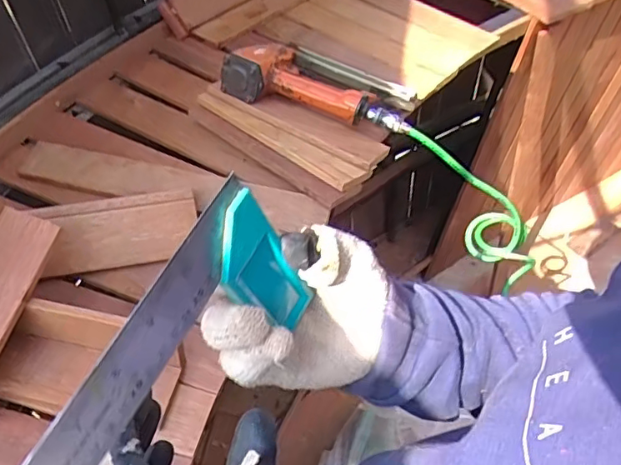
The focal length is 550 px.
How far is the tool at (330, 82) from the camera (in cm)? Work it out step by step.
Opposite edges: (222, 65), (415, 102)
Physical span across the line of sight ≈ 27.8 cm
Span in the image = √((415 - 222)² + (102 - 65)²) = 197 px
Depth = focal length · physical span / span in the image = 550 · 27.8 / 197 = 77.6 cm
